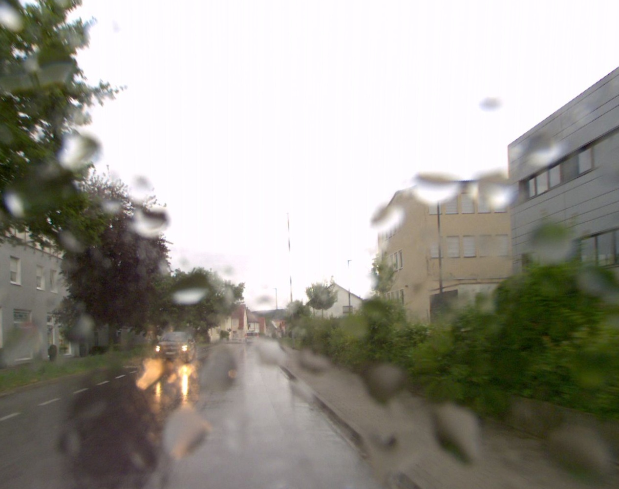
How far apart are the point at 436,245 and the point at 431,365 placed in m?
30.5

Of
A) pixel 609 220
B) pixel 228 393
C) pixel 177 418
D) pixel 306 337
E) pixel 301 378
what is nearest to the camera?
pixel 177 418

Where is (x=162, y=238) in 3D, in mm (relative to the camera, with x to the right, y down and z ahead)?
(-8116, -347, 25465)

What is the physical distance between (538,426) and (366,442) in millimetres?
2075

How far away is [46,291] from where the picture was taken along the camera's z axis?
28.2m

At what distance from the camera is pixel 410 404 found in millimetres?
8620

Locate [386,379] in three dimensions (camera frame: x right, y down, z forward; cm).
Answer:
(190, 338, 1200)

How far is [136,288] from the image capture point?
77.8 ft

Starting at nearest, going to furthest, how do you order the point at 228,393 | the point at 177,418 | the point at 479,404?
the point at 479,404 < the point at 177,418 < the point at 228,393

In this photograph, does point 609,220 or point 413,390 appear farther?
point 609,220

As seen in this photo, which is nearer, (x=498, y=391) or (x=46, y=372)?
(x=498, y=391)

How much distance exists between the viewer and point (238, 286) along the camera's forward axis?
69466 mm

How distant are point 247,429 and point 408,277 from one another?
3625cm

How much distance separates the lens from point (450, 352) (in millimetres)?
8059

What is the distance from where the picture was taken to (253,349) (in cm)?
6269

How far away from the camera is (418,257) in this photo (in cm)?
3955

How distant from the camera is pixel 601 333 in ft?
16.6

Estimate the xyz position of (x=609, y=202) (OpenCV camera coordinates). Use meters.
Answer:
(12.24, -1.44, 22.55)

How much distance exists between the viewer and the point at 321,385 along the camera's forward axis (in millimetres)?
11686

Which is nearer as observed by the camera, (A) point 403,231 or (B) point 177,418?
(B) point 177,418

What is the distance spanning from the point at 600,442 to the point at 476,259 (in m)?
34.7

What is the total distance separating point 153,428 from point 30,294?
23802 millimetres

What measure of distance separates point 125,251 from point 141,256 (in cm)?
95
